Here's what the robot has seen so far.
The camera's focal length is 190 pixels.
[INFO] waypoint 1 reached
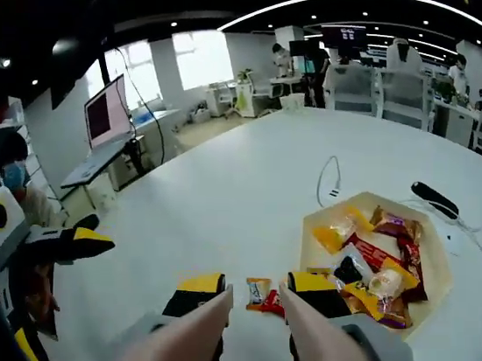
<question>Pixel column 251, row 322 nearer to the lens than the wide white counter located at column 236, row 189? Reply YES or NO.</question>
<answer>YES</answer>
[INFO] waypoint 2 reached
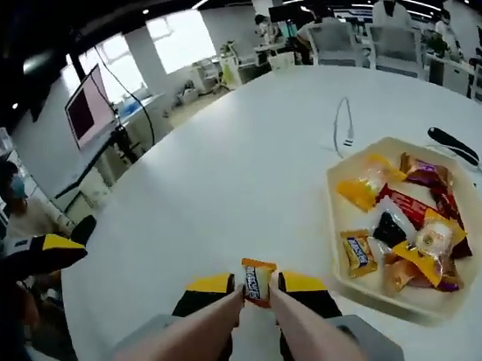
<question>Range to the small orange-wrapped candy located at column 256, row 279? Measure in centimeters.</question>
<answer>11.5 centimetres</answer>
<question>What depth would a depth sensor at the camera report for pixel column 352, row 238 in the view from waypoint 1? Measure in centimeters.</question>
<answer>19.2 centimetres</answer>
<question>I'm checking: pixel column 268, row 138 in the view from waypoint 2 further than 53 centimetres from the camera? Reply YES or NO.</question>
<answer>NO</answer>
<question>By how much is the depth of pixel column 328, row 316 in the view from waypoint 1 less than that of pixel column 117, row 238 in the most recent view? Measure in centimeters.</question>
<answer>21.0 centimetres</answer>
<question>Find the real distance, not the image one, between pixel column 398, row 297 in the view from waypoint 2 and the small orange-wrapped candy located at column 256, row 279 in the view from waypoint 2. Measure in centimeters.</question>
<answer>11.6 centimetres</answer>
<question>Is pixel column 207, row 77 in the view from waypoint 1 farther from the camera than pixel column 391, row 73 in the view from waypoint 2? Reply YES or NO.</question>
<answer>YES</answer>
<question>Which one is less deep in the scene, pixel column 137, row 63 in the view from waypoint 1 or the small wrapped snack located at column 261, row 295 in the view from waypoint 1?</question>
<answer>the small wrapped snack located at column 261, row 295 in the view from waypoint 1</answer>
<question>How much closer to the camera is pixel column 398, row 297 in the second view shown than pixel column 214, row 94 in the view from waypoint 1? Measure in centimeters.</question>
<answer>408.0 centimetres</answer>
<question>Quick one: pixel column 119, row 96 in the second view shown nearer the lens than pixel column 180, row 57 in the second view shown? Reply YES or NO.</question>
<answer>YES</answer>
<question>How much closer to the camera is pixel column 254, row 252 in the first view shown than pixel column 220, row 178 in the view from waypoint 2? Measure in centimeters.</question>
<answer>5.1 centimetres</answer>
